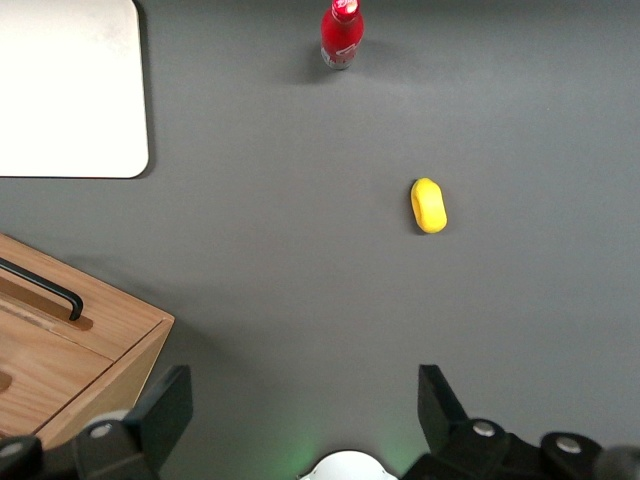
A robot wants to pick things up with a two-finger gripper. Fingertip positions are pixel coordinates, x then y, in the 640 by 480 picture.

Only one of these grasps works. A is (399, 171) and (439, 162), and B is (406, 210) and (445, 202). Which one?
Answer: B

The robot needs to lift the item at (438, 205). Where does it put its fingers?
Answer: [[406, 210], [445, 201]]

